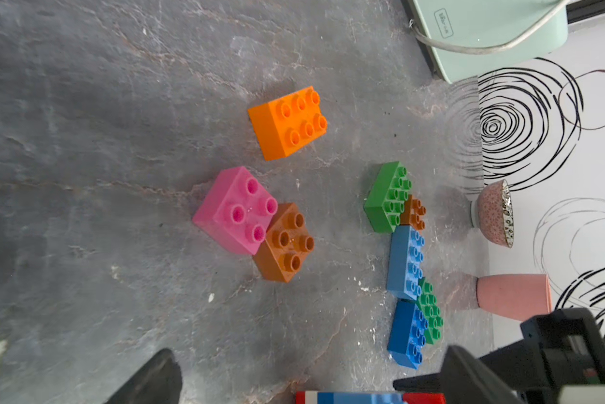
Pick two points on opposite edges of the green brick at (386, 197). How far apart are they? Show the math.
Physical span: about 6.8 cm
Endpoints: (376, 231), (398, 162)
Span in the image = sqrt((398 - 376)^2 + (231 - 162)^2) = 72 px
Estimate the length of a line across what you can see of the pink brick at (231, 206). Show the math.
Physical span: about 3.5 cm
Endpoints: (208, 192), (267, 227)
Span in the image = sqrt((267 - 208)^2 + (227 - 192)^2) = 69 px
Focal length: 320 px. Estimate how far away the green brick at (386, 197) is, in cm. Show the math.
Distance from the camera = focal length * physical span / span in the image = 320 * 6.8 / 72 = 30.2 cm
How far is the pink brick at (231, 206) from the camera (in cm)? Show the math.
Distance from the camera = focal length * physical span / span in the image = 320 * 3.5 / 69 = 16.2 cm
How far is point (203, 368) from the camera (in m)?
0.159
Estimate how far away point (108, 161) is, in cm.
13.5
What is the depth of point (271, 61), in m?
0.220
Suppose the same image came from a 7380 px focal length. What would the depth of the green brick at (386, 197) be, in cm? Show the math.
Distance from the camera = focal length * physical span / span in the image = 7380 * 6.8 / 72 = 697.0 cm
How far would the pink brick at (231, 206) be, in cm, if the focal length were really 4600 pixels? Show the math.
Distance from the camera = focal length * physical span / span in the image = 4600 * 3.5 / 69 = 233.3 cm
